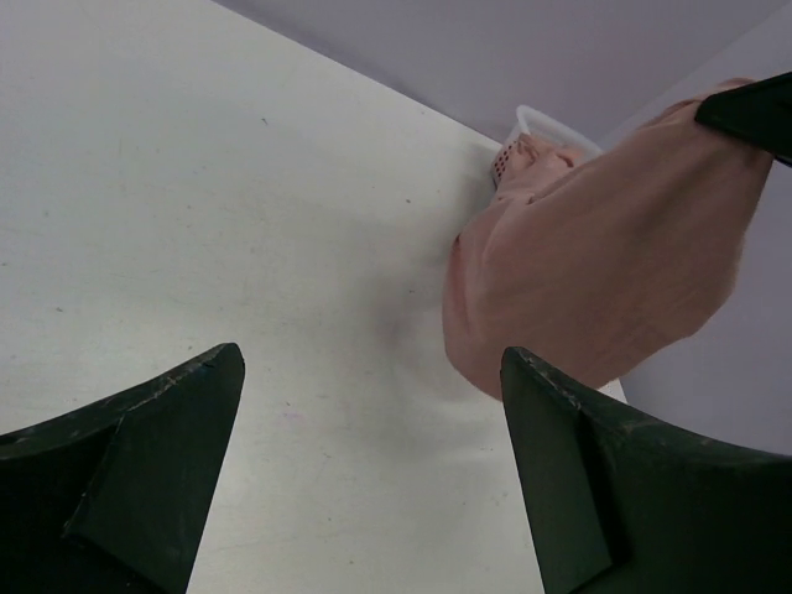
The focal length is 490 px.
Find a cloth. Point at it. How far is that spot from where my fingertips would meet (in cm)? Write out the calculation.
Where the fingertips would meet: pixel (369, 356), depth: about 14.9 cm
Cloth: pixel (598, 262), depth: about 32.1 cm
Forward = object depth - fingertip depth = 32.1 - 14.9 = 17.2 cm
Right of the fingertips: about 14.6 cm
Down from the fingertips: about -4.2 cm
Total distance = sqrt(forward^2 + right^2 + down^2) = sqrt(17.2^2 + 14.6^2 + (-4.2)^2) = 22.9 cm
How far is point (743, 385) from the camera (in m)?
0.695
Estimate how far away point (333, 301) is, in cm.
50.1
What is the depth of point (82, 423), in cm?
8.6
